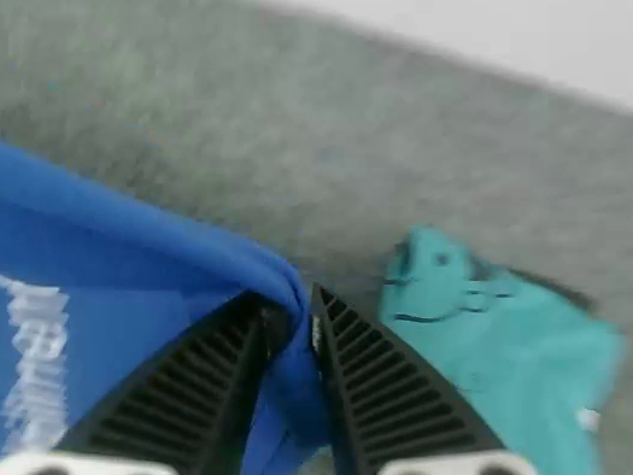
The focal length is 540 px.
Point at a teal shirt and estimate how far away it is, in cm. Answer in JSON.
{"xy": [488, 345], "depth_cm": 33.4}
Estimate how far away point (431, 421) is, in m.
0.087
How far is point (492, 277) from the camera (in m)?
0.357
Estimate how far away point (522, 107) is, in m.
0.511
